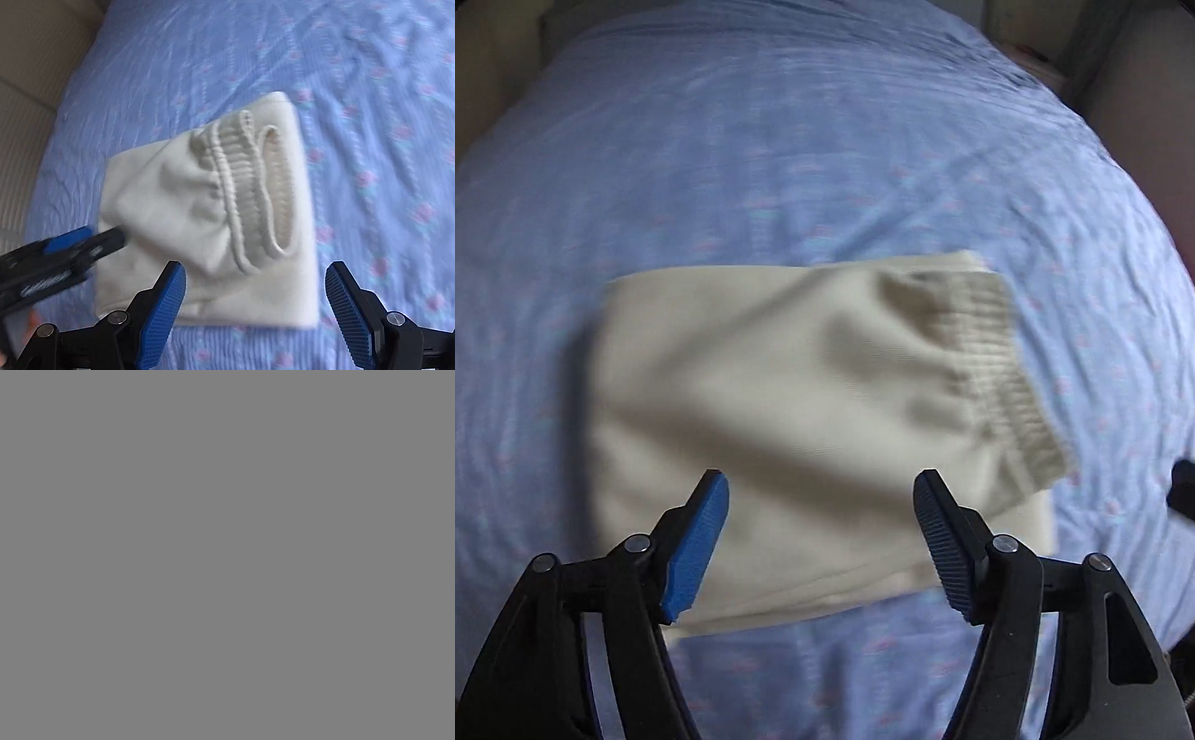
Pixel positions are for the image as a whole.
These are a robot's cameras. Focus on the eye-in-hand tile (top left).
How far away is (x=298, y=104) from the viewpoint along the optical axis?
0.302 metres

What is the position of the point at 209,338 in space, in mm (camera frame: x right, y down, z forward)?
(-25, 172, 264)

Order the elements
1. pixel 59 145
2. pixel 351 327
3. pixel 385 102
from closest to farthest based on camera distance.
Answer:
pixel 351 327 < pixel 385 102 < pixel 59 145

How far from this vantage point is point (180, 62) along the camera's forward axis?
0.488 meters

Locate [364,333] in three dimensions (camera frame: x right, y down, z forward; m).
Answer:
(0.042, 0.047, 0.065)

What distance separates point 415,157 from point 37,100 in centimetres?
200.1

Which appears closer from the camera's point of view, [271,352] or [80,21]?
[271,352]

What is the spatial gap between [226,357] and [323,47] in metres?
0.411

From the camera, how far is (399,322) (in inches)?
2.50

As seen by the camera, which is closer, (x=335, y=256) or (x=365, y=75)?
(x=335, y=256)

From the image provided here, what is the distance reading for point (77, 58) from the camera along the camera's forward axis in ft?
5.594

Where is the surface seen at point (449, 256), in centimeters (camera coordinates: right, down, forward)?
(18.8, 6.2, 16.1)

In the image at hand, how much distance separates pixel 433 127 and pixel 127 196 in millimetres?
379

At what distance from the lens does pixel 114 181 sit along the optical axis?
0.395 metres

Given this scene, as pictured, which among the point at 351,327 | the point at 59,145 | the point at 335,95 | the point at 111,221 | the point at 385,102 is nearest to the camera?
the point at 351,327

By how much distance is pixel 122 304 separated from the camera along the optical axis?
0.317m

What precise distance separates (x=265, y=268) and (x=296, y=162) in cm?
11.5

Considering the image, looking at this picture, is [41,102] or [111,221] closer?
[111,221]

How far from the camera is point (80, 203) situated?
0.530m

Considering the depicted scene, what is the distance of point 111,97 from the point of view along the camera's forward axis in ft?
2.064

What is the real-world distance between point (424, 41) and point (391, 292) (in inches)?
12.07

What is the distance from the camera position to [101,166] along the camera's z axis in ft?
1.704

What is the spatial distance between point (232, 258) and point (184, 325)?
0.119 meters
